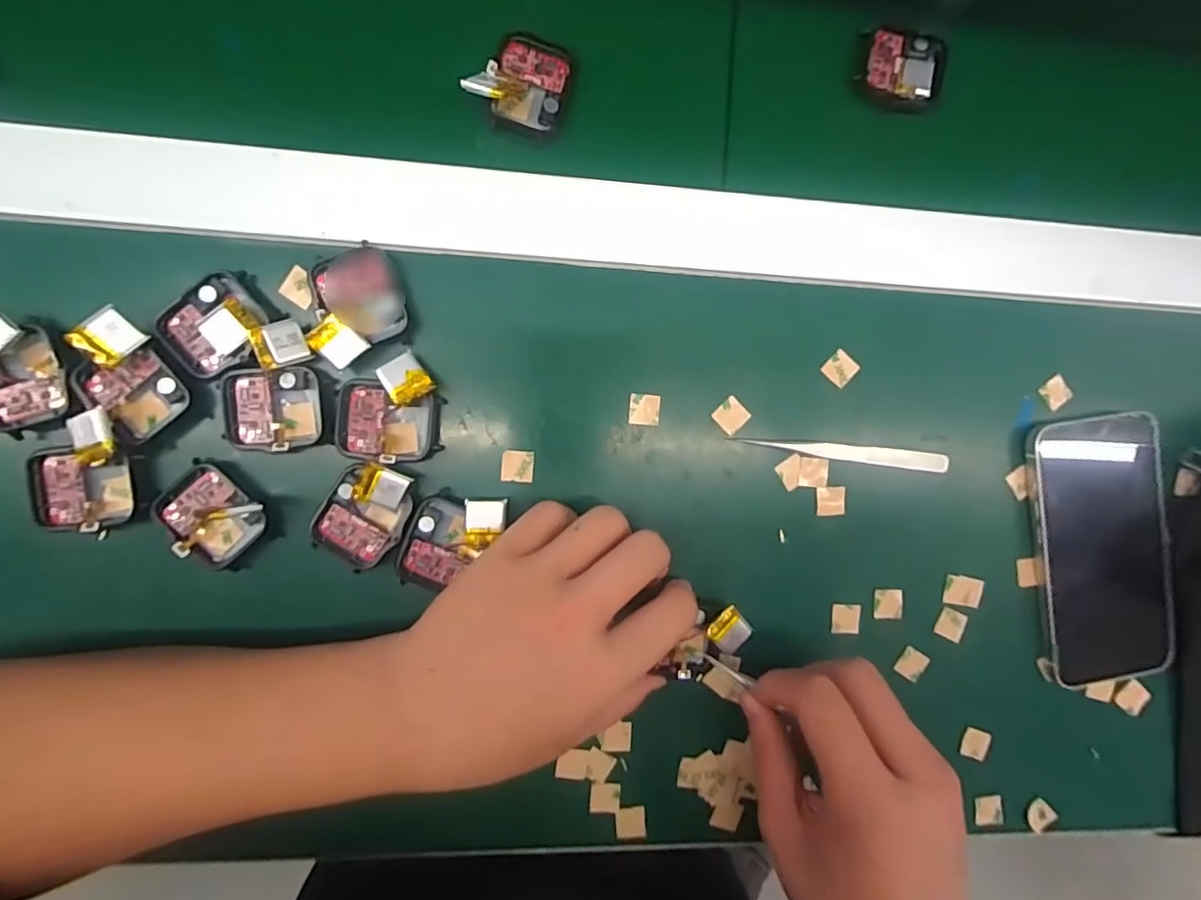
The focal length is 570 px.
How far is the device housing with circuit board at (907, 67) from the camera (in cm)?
29.2
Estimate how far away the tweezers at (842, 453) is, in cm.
30.0
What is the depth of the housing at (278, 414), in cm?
26.4
